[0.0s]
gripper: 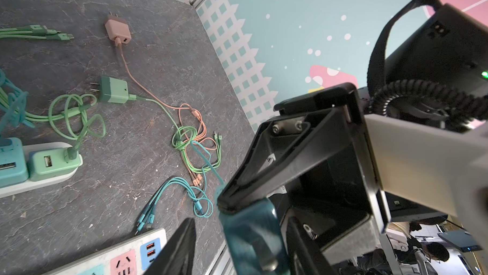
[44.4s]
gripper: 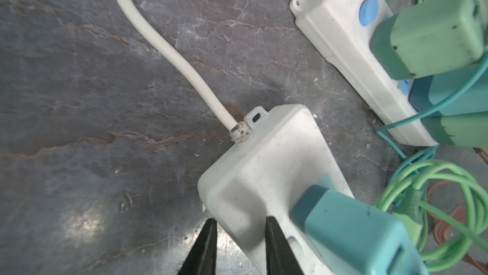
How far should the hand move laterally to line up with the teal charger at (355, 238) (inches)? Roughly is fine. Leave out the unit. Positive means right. 2
